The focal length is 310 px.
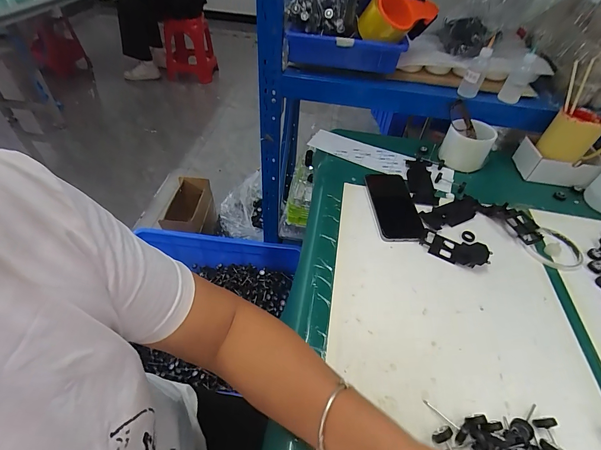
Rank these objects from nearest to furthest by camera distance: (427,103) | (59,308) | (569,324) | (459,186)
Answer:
(59,308), (569,324), (459,186), (427,103)

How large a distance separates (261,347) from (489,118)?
0.66 metres

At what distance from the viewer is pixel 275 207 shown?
957 mm

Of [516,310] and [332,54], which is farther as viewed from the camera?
[332,54]

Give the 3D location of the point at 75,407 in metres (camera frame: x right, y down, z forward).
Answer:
(-0.133, 0.108, 0.186)

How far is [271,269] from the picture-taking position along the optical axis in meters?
1.12

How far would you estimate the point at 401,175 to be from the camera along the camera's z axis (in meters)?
0.62

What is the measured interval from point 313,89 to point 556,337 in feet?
1.98

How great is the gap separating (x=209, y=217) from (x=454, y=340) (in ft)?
4.05

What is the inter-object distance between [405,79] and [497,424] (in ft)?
2.04

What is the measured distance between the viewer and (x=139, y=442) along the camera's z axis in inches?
9.00

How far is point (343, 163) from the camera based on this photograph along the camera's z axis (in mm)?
638

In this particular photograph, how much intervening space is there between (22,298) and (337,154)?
560 mm

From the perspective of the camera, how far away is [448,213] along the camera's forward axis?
0.55 meters

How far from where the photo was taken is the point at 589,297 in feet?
1.49

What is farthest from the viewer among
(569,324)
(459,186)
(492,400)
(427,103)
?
(427,103)

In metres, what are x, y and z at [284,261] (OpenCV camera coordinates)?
(-0.055, 0.124, 1.076)

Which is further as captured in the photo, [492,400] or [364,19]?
[364,19]

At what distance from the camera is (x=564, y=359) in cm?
38.2

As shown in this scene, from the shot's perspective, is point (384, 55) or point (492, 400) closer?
point (492, 400)

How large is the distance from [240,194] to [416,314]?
1.04 metres

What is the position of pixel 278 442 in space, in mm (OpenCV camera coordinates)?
(-22, 214, 310)

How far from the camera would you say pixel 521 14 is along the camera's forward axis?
0.67 m
